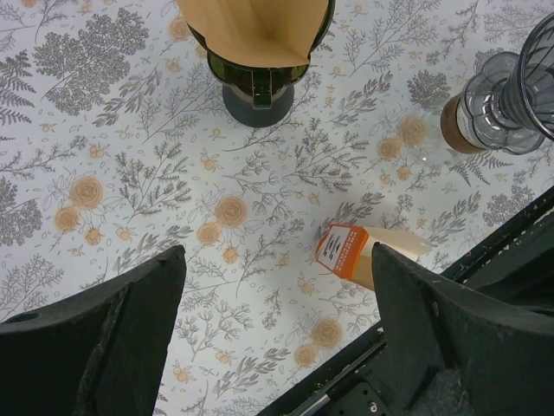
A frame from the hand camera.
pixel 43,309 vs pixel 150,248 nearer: Pixel 43,309
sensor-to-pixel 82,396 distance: 2.9 in
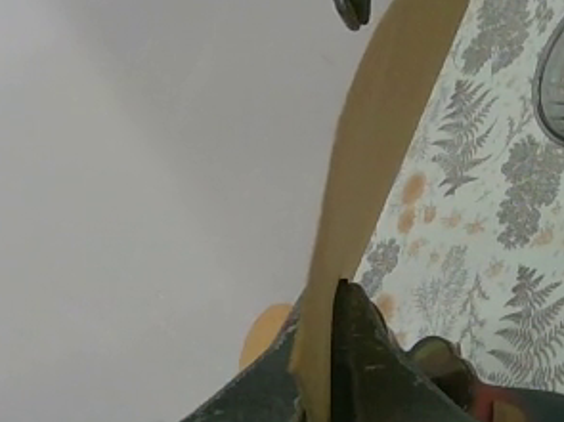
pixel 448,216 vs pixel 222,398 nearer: Pixel 222,398
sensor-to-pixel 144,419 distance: 30.5 in
